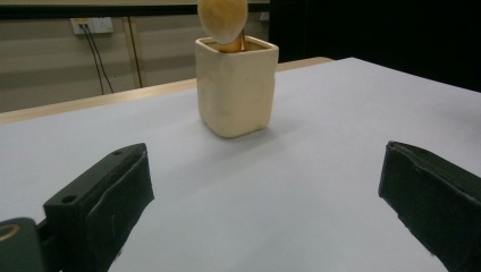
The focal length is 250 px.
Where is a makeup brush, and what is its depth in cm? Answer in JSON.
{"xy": [222, 14], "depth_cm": 20.4}
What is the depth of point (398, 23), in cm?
99.8
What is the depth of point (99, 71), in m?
1.29
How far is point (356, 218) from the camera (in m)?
0.22
